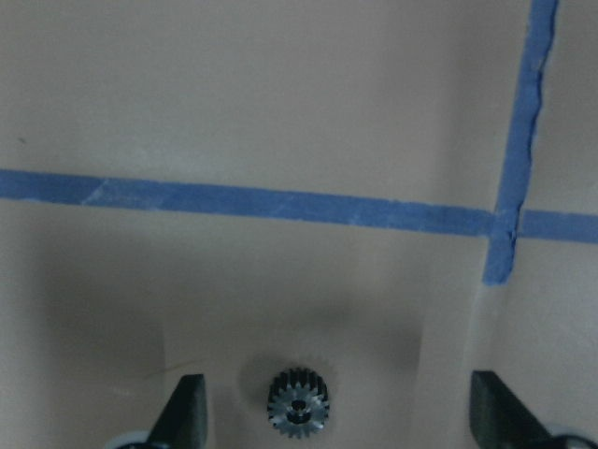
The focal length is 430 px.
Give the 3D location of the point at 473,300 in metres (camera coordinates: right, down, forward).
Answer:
(0.061, 0.027, 0.155)

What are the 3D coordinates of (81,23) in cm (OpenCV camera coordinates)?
(-7.0, -6.4, 13.7)

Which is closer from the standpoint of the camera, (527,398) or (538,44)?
(538,44)

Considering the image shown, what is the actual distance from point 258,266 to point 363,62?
3.01 inches

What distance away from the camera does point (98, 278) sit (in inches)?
5.99

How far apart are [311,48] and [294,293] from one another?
8.2 centimetres

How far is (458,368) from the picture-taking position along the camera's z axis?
16.0 cm

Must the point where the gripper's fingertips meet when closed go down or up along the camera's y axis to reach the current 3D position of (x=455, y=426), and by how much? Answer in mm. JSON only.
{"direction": "down", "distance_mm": 18}

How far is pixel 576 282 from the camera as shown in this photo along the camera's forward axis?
15.4 centimetres

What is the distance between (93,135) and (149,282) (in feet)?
0.173

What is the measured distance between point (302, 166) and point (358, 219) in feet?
0.086

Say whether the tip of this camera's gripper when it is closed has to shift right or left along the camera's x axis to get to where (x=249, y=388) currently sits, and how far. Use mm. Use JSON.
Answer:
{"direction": "left", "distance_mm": 32}

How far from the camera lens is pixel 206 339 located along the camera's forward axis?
0.157 meters

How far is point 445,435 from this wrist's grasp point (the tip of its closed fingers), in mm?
48

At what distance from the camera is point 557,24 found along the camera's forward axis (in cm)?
13.8

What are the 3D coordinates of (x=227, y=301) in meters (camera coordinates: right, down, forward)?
(-0.026, 0.027, 0.154)

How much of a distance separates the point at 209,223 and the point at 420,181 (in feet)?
0.241

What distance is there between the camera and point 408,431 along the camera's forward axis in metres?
0.164

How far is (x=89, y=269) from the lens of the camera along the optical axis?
0.498 ft

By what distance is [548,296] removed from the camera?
0.155 meters

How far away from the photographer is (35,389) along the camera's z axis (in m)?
0.160

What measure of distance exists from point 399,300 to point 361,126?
62 millimetres

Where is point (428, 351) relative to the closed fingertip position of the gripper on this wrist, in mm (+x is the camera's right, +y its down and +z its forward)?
(34, -12, -2)

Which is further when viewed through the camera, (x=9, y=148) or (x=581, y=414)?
(x=581, y=414)
